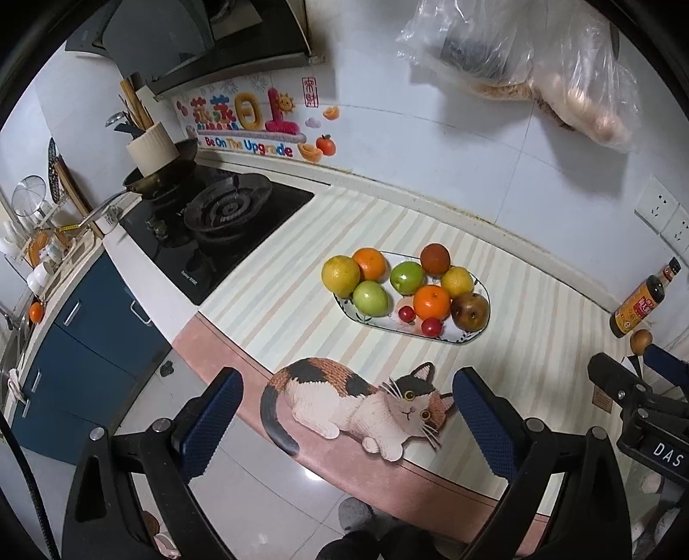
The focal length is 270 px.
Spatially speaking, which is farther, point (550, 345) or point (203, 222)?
point (203, 222)

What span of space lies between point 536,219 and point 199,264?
0.746m

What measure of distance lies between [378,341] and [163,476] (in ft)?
1.294

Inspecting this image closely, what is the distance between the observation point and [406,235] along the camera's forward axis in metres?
0.556

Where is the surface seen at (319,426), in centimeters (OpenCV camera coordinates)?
(-4.0, 19.5, 35.1)

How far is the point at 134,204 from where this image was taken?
2.549ft

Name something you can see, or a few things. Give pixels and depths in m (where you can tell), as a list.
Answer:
- cat decal [357, 400]: 0.372 m
- oval patterned plate [480, 290]
- gas hob [219, 228]: 0.537 m
- lone brown fruit [640, 341]
- brown pear [470, 310]: 0.366 m

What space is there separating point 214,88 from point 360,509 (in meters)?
1.644

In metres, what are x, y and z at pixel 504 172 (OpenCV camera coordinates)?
(0.304, -0.231, 0.406)

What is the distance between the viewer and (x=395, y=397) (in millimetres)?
370

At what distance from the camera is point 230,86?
55.8 centimetres

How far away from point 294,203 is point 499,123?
0.508m

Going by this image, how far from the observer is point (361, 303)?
0.412 m

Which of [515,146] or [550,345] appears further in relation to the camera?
[550,345]

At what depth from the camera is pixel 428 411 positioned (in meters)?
0.354

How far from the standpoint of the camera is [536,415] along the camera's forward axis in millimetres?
322

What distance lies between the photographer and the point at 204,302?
0.487m

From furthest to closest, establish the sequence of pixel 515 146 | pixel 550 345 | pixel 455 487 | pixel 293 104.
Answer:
pixel 293 104 > pixel 550 345 > pixel 515 146 > pixel 455 487
